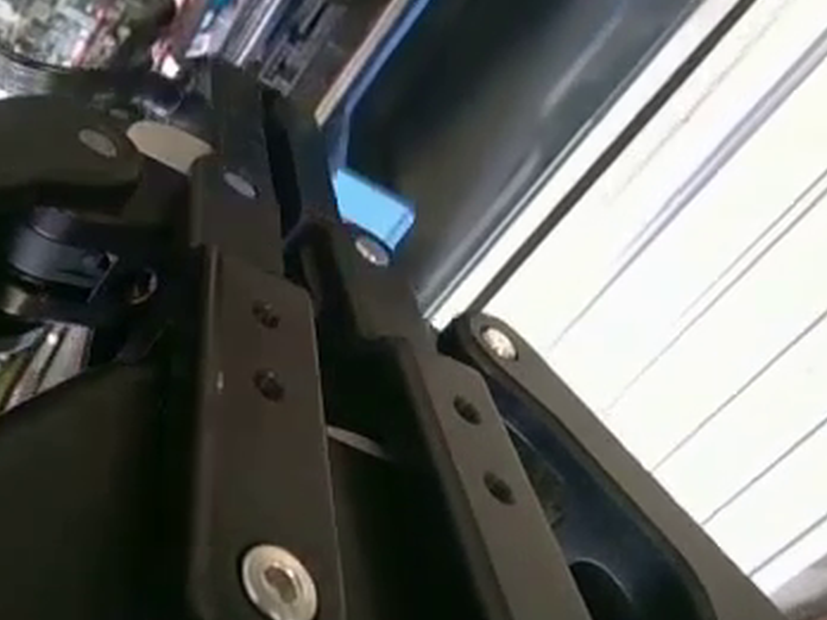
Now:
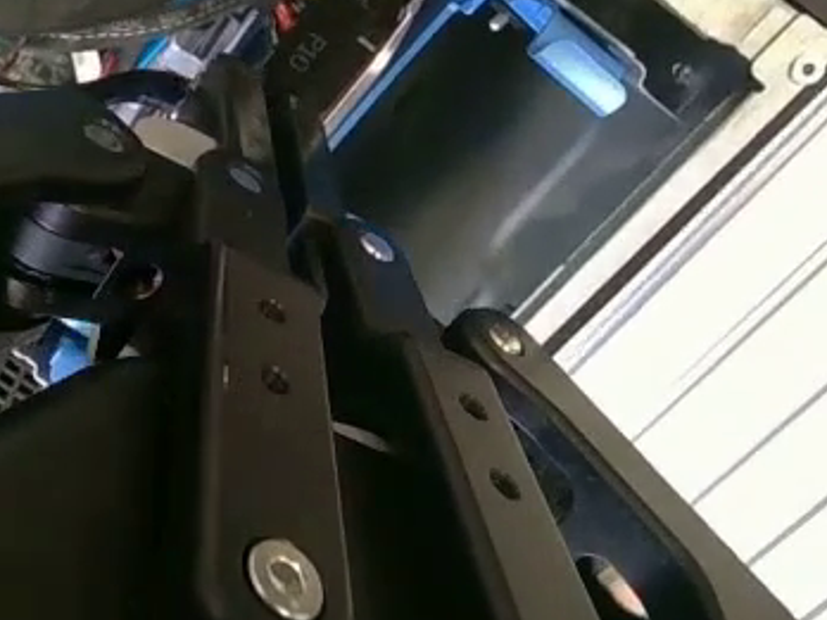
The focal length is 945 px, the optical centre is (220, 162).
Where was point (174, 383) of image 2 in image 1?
on the gripper
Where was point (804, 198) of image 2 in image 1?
out of view
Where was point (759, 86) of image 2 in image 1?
out of view
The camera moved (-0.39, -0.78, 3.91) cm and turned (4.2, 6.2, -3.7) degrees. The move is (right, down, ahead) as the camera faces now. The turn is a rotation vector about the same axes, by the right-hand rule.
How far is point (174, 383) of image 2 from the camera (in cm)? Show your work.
Match in image 1: it moves with the camera, so can't triangulate
Depth by eye ~ 8.7 cm
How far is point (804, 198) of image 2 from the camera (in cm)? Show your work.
Match in image 1: out of view, so can't triangulate
Depth by eye ~ 32.0 cm
